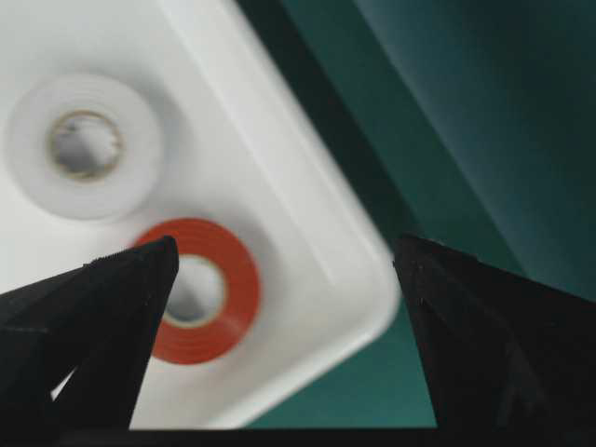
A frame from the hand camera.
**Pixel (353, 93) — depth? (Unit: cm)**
about 34.6 cm

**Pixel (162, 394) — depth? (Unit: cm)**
about 31.3 cm

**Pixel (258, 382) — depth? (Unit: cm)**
about 32.1 cm

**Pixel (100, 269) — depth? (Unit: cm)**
about 12.4 cm

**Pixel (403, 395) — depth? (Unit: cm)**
about 33.7 cm

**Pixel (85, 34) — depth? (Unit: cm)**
about 32.2 cm

